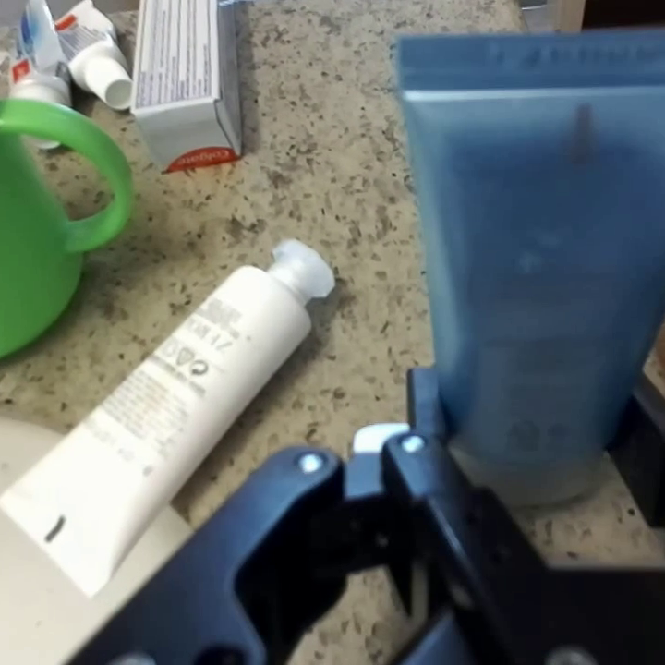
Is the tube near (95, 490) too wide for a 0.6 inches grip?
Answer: Yes
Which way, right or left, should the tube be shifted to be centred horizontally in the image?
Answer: right
